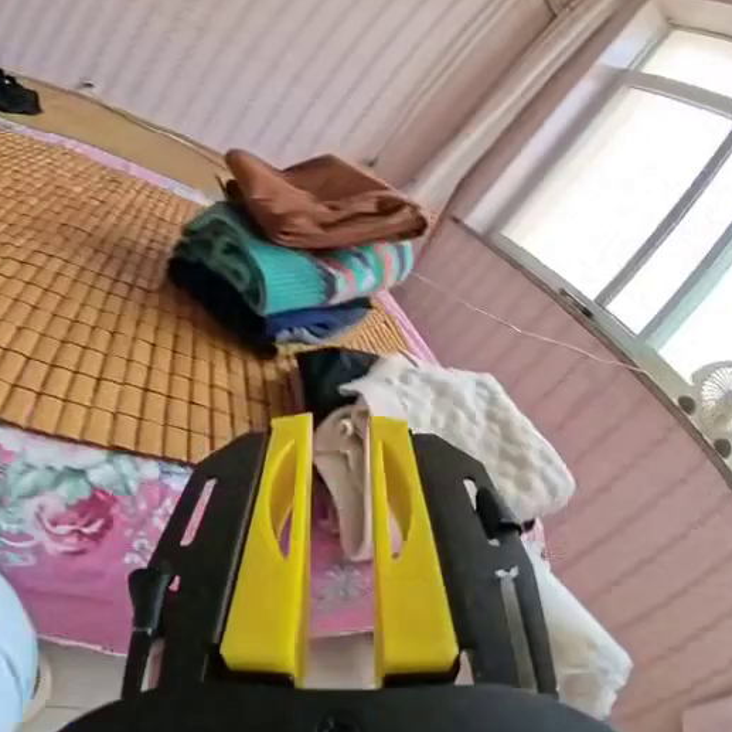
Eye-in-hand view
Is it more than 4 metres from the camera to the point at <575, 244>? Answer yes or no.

No

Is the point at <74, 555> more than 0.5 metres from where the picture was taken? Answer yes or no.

No

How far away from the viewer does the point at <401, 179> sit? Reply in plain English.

The camera is 2.21 metres from the point at <401, 179>.

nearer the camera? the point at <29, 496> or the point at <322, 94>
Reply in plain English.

Looks like the point at <29, 496>.

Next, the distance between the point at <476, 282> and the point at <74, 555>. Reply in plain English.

About 1.91 metres, straight-line.

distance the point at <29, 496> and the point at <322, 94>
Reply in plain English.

About 2.17 metres.

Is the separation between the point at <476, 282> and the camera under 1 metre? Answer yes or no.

No

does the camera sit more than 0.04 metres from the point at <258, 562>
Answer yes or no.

Yes

